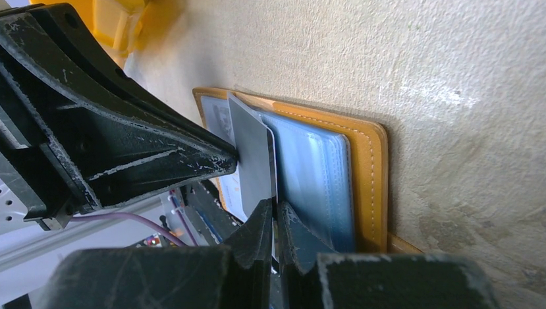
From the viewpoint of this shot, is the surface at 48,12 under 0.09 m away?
no

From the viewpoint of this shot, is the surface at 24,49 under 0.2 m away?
yes

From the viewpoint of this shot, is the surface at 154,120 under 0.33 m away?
yes

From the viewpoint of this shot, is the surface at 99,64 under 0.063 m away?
no

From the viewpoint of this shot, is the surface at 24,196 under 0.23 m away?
yes

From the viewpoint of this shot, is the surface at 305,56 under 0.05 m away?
no

